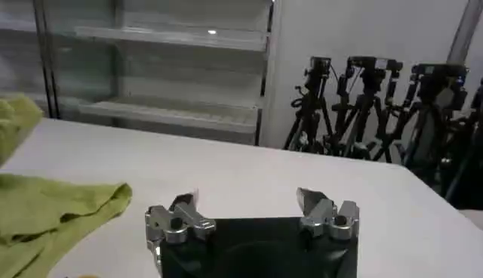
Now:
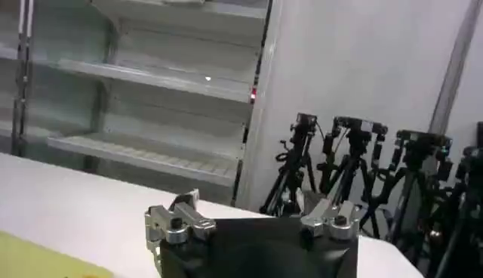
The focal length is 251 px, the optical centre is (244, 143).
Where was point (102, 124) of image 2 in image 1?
[122, 87]
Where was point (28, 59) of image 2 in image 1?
[47, 30]
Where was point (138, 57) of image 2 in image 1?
[146, 16]
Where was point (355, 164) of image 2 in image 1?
[370, 103]
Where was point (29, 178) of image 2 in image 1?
[87, 138]
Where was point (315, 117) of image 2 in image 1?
[328, 59]
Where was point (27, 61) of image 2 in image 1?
[46, 33]
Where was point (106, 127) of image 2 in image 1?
[127, 90]
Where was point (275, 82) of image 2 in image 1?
[285, 27]
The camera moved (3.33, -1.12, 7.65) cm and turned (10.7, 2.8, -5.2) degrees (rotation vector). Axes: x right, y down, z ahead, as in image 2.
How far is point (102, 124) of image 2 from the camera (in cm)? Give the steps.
Same point in image 1: (122, 87)
Lens distortion: small
With the camera's turn undone = (122, 87) rotated by (-10.7, -2.8, 5.2) degrees = (114, 123)
Shift in x = 114 - 102 = 12 px
Pixels from centre = 114 - 244 = -130 px
Depth = (focal length × move right - pixels from centre × move ahead) / shift = (251 × 3.33 - (-130) × 7.65) / 12 = (835.83 - (-994.5)) / 12 = 1830.33 / 12 = 152.5 cm
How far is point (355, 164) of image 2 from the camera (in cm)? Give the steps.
Same point in image 1: (370, 103)
Lens distortion: small
With the camera's turn undone = (370, 103) rotated by (-10.7, -2.8, 5.2) degrees = (355, 161)
Shift in y = 161 - 164 = -3 px, too small to triangulate
Estimated depth ≈ 116.9 cm
